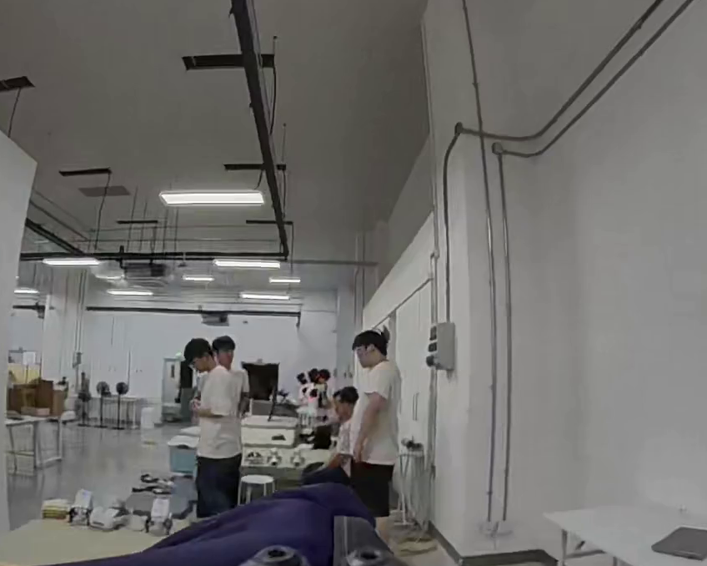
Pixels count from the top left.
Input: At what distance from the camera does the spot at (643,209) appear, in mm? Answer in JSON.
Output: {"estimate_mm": 2333}
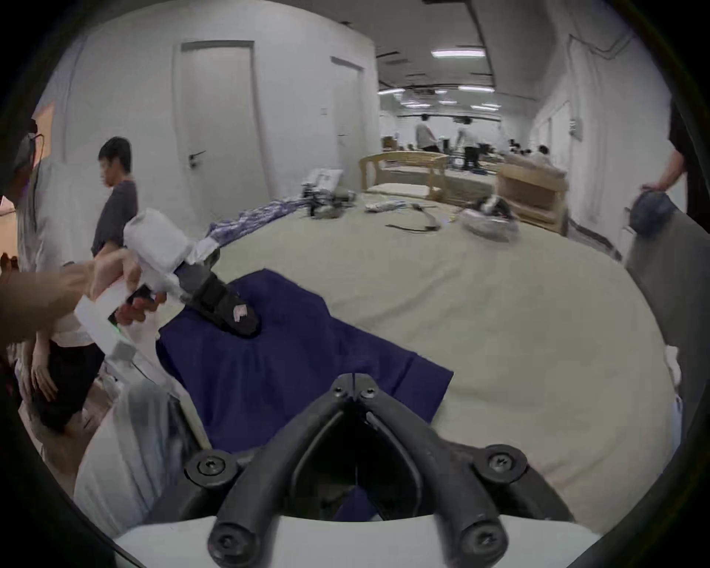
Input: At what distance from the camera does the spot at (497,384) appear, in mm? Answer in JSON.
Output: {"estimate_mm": 211}
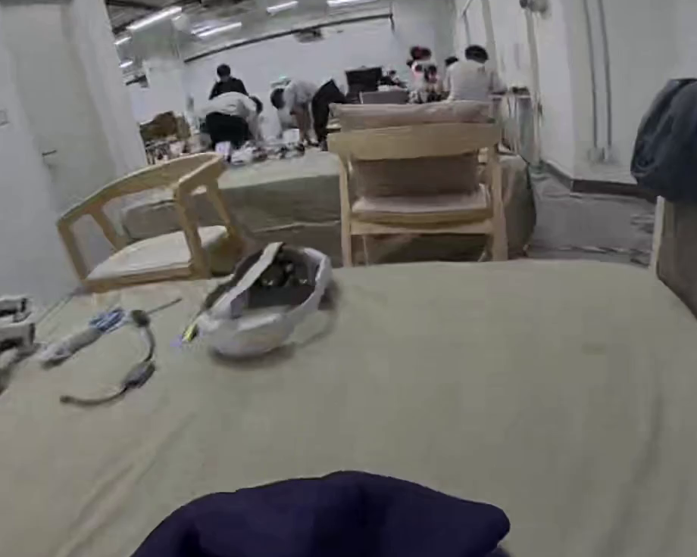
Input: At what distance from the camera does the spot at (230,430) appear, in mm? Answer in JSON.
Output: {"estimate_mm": 485}
